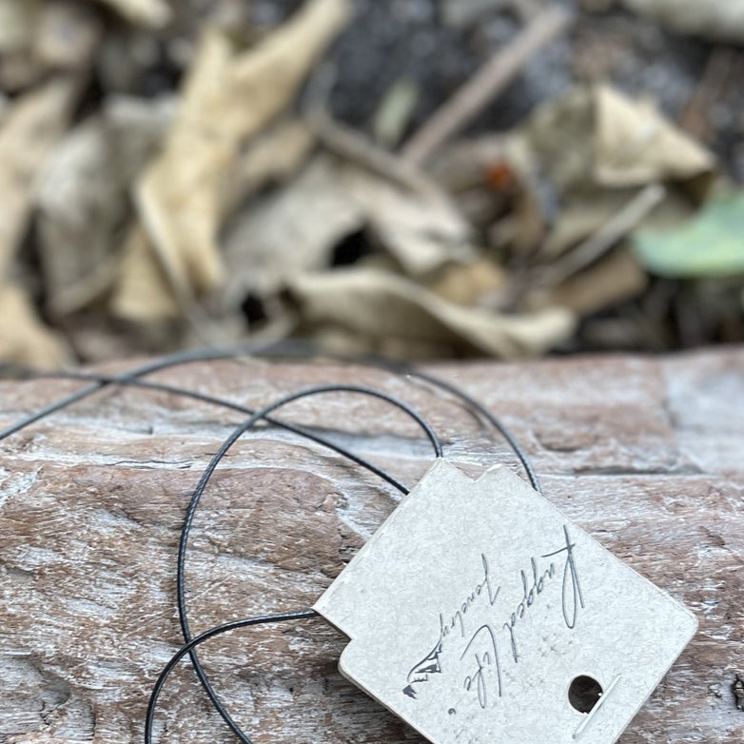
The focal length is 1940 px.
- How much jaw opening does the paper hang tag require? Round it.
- 5 cm, roughly.
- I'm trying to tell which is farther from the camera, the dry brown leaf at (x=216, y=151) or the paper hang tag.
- The dry brown leaf is further.
